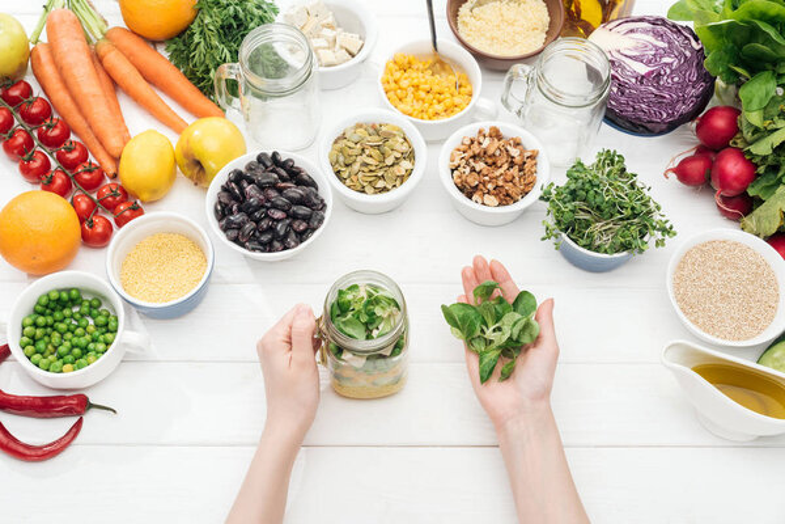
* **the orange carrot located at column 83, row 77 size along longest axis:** 6.6 inches.
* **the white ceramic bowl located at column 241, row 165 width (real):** 4.9 inches.
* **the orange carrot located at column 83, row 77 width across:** 1.3 inches.
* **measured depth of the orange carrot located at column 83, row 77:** 43.3 inches.
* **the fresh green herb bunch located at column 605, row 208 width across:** 5.2 inches.
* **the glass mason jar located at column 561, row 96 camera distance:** 41.3 inches.
